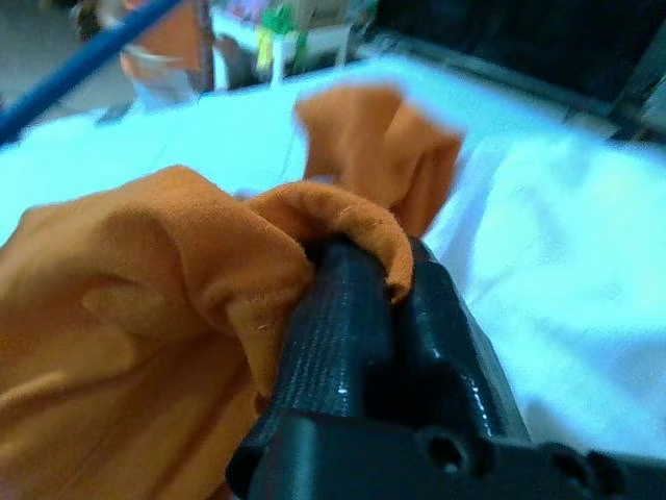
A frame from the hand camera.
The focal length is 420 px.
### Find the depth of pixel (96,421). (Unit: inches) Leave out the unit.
3.8

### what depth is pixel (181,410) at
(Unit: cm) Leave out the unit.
10.0

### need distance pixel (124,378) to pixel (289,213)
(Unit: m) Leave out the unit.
0.055

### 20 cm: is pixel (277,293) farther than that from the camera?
no

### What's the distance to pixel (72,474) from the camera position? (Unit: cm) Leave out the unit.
9.8

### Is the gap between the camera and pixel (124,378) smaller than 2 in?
no

